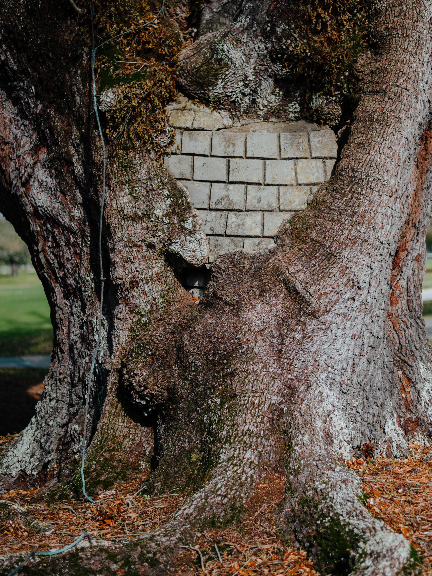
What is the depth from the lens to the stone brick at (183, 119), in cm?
364.3
